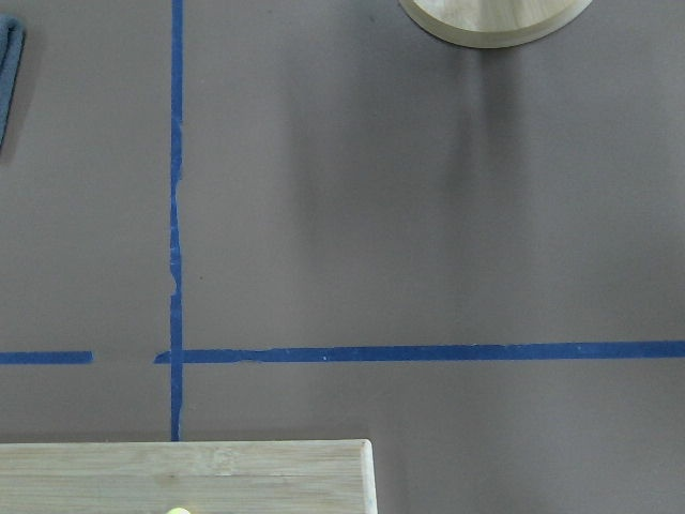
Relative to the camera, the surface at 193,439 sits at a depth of 14.1 in.
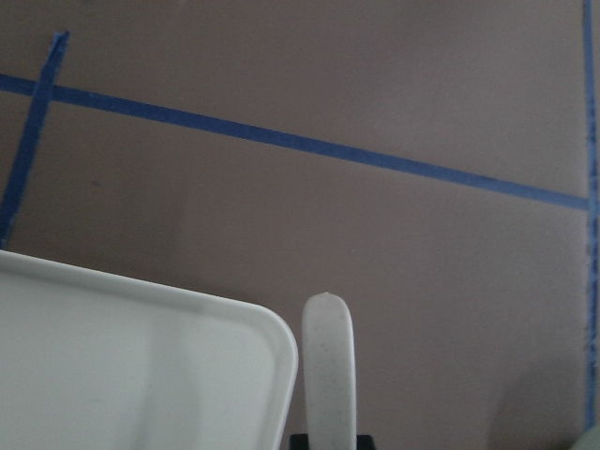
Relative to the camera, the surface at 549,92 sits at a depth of 14.5 in.
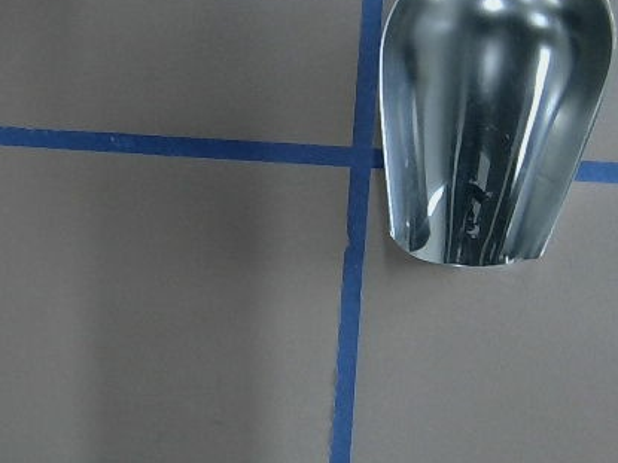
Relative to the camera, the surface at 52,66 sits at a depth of 13.5 in.
